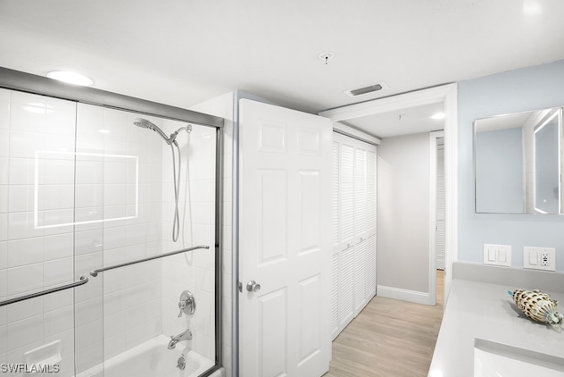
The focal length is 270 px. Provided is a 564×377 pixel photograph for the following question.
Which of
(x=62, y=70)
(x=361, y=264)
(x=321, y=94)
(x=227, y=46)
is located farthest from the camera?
(x=361, y=264)

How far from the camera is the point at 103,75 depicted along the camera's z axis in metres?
1.69

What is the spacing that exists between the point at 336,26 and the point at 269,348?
197cm

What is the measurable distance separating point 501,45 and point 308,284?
6.19 feet

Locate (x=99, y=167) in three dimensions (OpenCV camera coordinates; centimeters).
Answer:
(-99, -11, 147)

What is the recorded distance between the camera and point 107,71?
1.64 meters

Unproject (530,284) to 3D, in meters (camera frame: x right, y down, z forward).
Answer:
(1.40, 0.54, 1.52)

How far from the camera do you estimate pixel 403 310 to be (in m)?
3.40

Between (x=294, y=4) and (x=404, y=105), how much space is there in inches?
52.2

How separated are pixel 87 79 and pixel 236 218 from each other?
52.0 inches

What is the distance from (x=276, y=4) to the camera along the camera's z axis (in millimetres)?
1026

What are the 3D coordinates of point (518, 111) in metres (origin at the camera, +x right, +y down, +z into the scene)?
(1.40, -0.46, 1.60)

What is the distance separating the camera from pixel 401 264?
3.73 metres

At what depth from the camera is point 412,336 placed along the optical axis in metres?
2.79

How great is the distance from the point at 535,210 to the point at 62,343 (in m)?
2.65

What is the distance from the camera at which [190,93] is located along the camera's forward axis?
6.62 ft

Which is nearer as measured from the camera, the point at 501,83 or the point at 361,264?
the point at 501,83

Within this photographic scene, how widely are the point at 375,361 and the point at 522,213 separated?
1.72 m

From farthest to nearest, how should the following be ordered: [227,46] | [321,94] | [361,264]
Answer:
[361,264] > [321,94] > [227,46]

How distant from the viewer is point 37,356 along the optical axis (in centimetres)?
137

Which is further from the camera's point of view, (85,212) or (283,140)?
(283,140)

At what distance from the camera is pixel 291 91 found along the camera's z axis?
1994 millimetres

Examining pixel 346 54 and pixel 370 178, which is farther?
pixel 370 178
